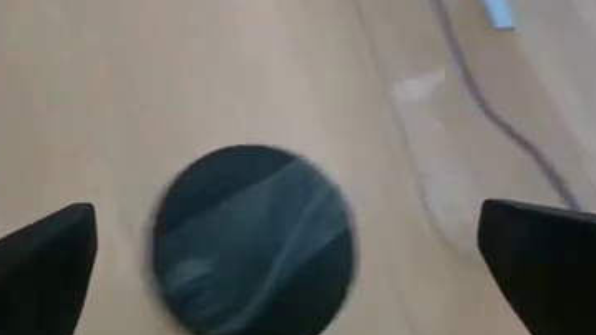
Operator: How far into the scene is the surface at <324, 57>, counting from the camera?
A: 6.5 inches
B: 9.5 inches
Robot: B
Operator: Could you check which is nearer to the camera, the surface at <0, 246> or the surface at <540, 110>?
A: the surface at <0, 246>
B: the surface at <540, 110>
Robot: A
Operator: Estimate the distance from the camera to the surface at <566, 181>.
A: 3.3 inches
B: 2.0 inches
C: 5.5 inches
D: 9.3 inches
Robot: D
Operator: What depth does the camera see the surface at <586, 267> at?
A: 3.3 inches
B: 1.7 inches
Robot: A
Operator: Please tell me the depth of the surface at <497, 181> as seen from the camera.
A: 16.3 inches
B: 9.2 inches
C: 5.1 inches
Robot: B
Operator: Depth reading at the surface at <336, 247>?
A: 3.4 inches
B: 4.8 inches
C: 2.4 inches
D: 6.7 inches
Robot: B
